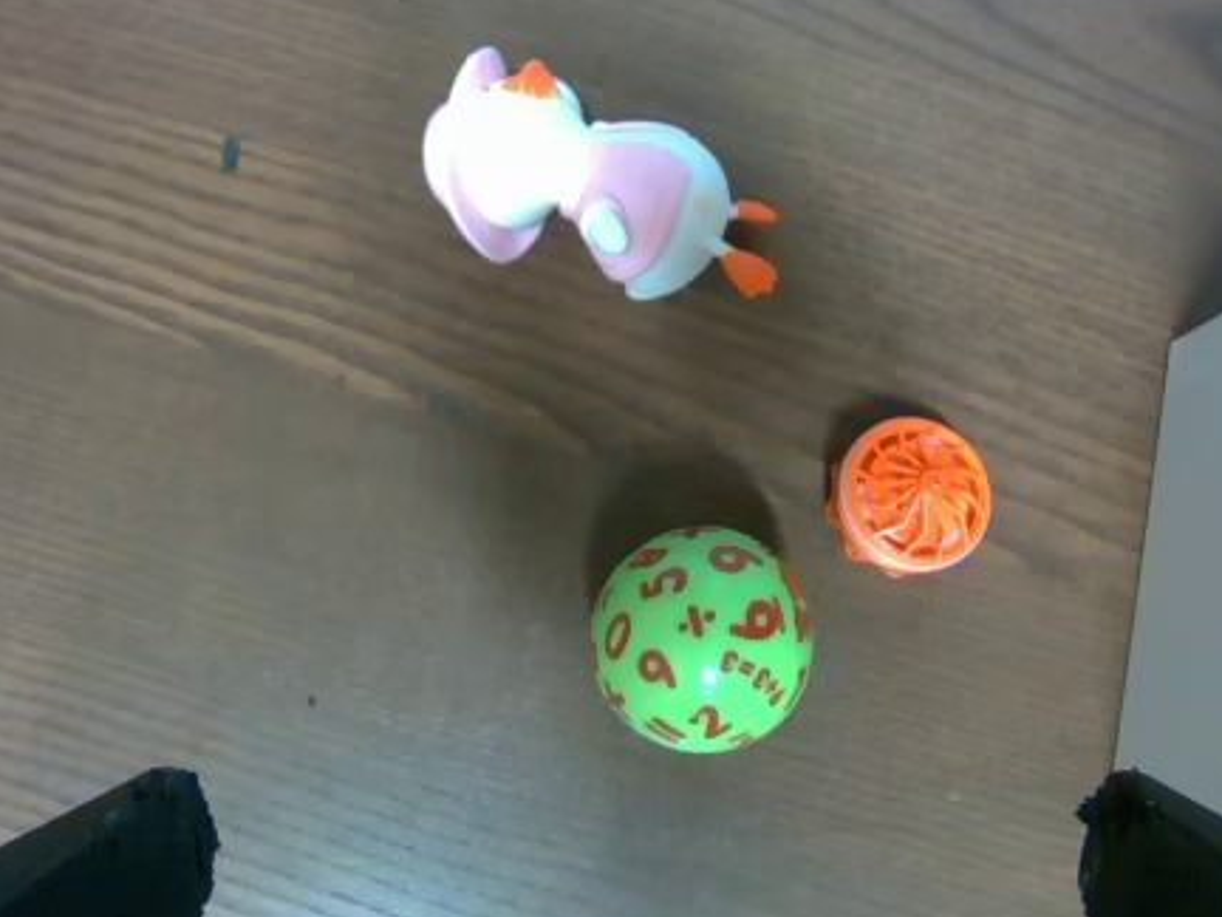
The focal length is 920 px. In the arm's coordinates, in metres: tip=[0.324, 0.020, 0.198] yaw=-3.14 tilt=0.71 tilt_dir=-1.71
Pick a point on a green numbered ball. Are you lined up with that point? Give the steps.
Green numbered ball: pixel (705, 643)
Spot straight below the gripper: (546, 757)
Gap right in the image ≈ 0.039 m
Gap up in the image ≈ 0.032 m
Image right, in the arm's axes = (cos(yaw), sin(yaw)) = (cos(-3.14), sin(-3.14)) = (-1.000, -0.002)
Image up, in the arm's axes = (-sin(yaw), cos(yaw)) = (0.002, -1.000)
Move = gap right × image right + gap up × image up = 0.039 × (-1.000, -0.002) + 0.032 × (0.002, -1.000) = (-0.039, -0.032) m
Goal = tip + move = (0.324, 0.020) + (-0.039, -0.032) = (0.285, -0.012) m
Distance to move = √((-0.039)² + (-0.032)²) = 0.050 m
Lined up (within 0.02 m)? 0.050 ≥ 0.02, so no
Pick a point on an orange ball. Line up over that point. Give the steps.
Orange ball: pixel (915, 493)
Spot straight below the gripper: (546, 757)
Gap right in the image ≈ 0.116 m
Gap up in the image ≈ 0.085 m
Image right, in the arm's axes = (cos(yaw), sin(yaw)) = (cos(-3.14), sin(-3.14)) = (-1.000, -0.002)
Image up, in the arm's axes = (-sin(yaw), cos(yaw)) = (0.002, -1.000)
Move = gap right × image right + gap up × image up = 0.116 × (-1.000, -0.002) + 0.085 × (0.002, -1.000) = (-0.116, -0.085) m
Goal = tip + move = (0.324, 0.020) + (-0.116, -0.085) = (0.208, -0.065) m
Distance to move = √((-0.116)² + (-0.085)²) = 0.144 m
Lined up to begin with (within 0.02 m)? 0.144 ≥ 0.02, so no
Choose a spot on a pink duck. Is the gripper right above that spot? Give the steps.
Pink duck: pixel (567, 205)
Spot straight below the gripper: (546, 757)
Gap right in the image ≈ -0.001 m
Gap up in the image ≈ 0.174 m
Image right, in the arm's axes = (cos(yaw), sin(yaw)) = (cos(-3.14), sin(-3.14)) = (-1.000, -0.002)
Image up, in the arm's axes = (-sin(yaw), cos(yaw)) = (0.002, -1.000)
Move = gap right × image right + gap up × image up = -0.001 × (-1.000, -0.002) + 0.174 × (0.002, -1.000) = (0.001, -0.174) m
Goal = tip + move = (0.324, 0.020) + (0.001, -0.174) = (0.325, -0.154) m
Distance to move = √(0.001² + (-0.174)²) = 0.174 m
Lined up (within 0.02 m)? 0.174 ≥ 0.02, so no
